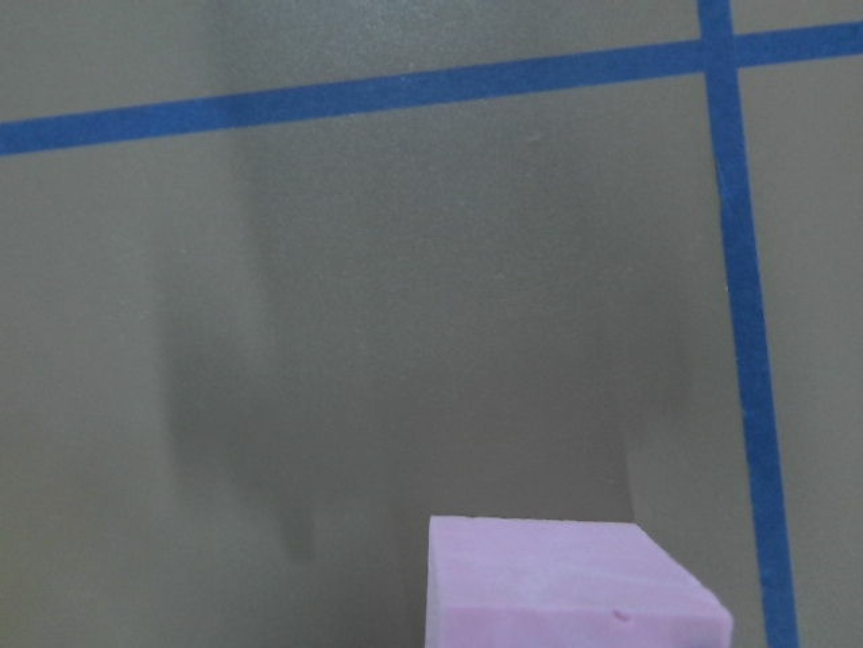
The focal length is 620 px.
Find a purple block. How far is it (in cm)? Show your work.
Pixel: (514, 583)
Edge pixels: (429, 582), (699, 582)
Span in pixels = 699 - 429 = 270 px
Physical span ≈ 6.0 cm
Distance from the camera = focal length × physical span / span in pixels = 620 × 6.0 / 270 = 13.8 cm
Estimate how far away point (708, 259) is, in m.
0.19
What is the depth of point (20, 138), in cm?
18.8
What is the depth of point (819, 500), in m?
0.19
